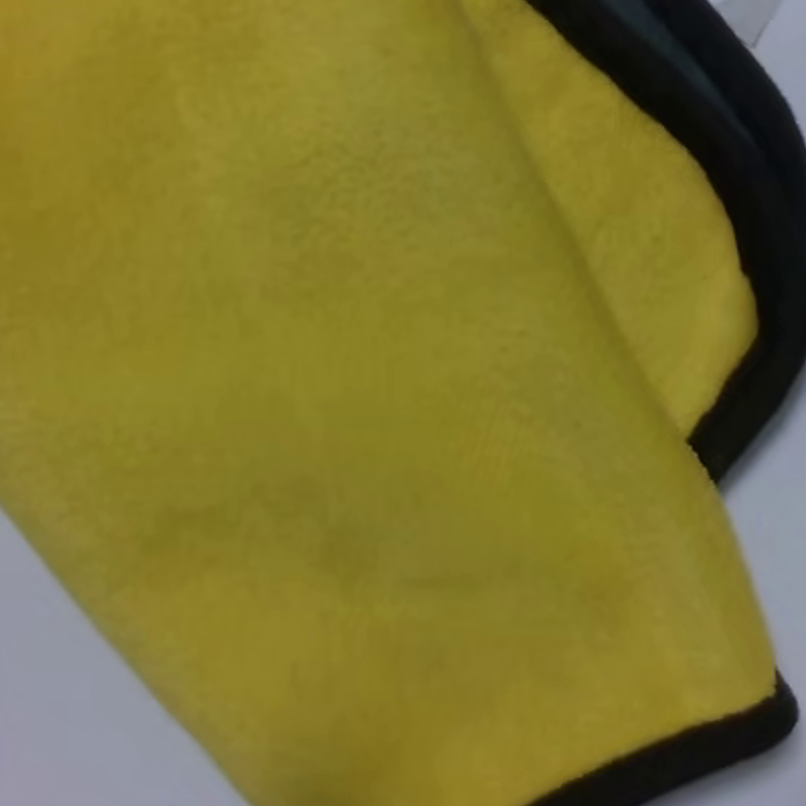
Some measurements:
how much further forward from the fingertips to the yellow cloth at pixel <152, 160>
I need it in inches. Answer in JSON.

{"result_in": 4}

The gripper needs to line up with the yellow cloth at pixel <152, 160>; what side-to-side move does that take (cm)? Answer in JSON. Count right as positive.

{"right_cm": -4}

